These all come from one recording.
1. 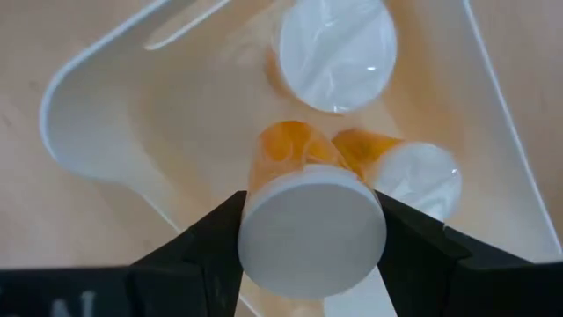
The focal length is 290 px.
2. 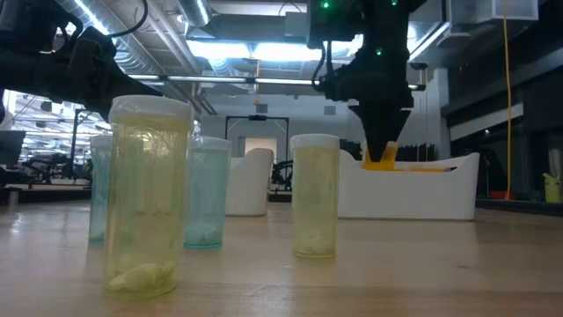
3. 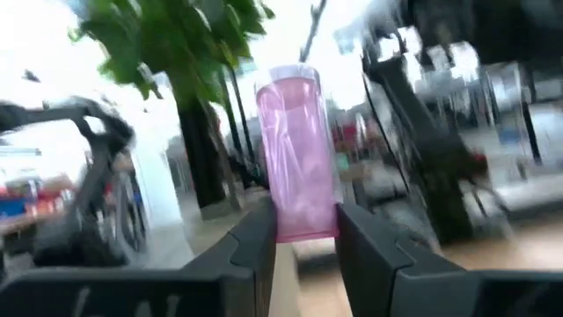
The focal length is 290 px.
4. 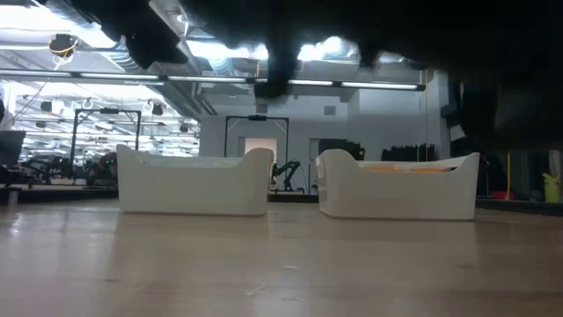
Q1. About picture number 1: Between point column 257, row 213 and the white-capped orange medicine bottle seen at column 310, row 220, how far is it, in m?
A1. 0.016 m

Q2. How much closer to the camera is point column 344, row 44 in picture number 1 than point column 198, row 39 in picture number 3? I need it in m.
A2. 0.177 m

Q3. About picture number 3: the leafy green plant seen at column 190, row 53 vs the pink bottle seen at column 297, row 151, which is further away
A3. the leafy green plant

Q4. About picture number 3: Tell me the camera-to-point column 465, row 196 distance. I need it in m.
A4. 0.435 m

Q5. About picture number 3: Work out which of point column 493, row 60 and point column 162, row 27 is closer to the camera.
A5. point column 493, row 60

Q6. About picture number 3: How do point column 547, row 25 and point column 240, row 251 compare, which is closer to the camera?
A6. point column 240, row 251

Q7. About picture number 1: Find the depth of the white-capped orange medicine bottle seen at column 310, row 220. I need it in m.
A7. 0.084 m

